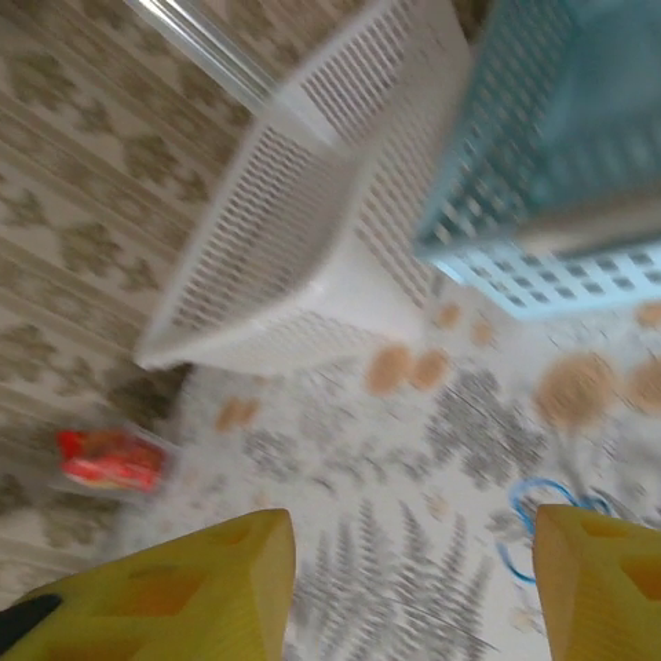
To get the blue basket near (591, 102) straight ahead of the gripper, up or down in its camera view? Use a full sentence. Going by the hand-eye camera, the hand must shift toward the blue basket up.
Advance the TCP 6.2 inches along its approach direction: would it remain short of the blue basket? yep
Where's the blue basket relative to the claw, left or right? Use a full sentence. The blue basket lies to the gripper's right.
